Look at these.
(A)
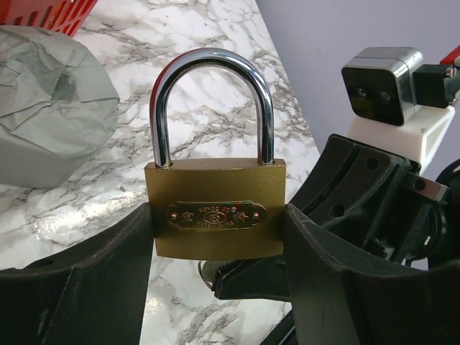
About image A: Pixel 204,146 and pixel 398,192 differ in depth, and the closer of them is pixel 398,192.
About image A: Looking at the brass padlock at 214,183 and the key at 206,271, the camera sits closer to the brass padlock.
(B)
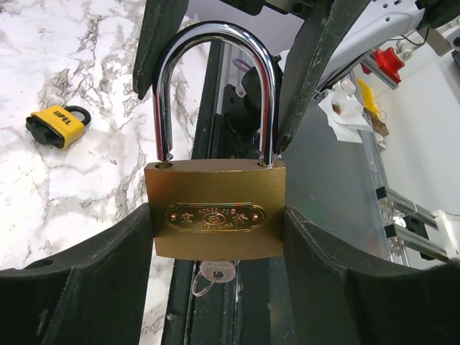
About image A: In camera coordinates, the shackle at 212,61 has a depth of 0.116 m.
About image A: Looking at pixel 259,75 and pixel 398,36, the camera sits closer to pixel 259,75.
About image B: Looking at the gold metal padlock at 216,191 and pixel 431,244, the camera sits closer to the gold metal padlock at 216,191.
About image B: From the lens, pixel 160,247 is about 0.144 m away.
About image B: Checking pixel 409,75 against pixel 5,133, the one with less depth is pixel 5,133.
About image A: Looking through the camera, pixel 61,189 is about 0.297 m away.
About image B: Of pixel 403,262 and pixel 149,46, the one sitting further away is pixel 403,262.
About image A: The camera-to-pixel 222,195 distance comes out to 0.131 m.
